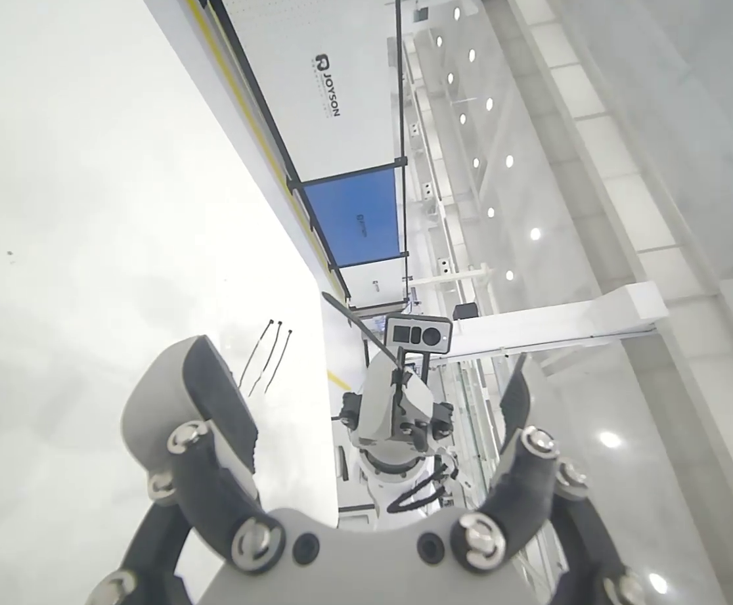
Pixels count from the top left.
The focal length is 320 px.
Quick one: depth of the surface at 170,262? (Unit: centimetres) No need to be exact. about 27 centimetres
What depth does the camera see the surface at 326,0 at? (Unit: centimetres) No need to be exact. about 162 centimetres
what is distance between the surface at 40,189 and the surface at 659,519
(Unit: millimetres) about 4479 millimetres
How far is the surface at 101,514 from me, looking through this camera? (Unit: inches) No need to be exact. about 6 inches
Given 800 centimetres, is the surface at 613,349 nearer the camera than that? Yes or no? yes
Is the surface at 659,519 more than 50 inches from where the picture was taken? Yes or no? yes
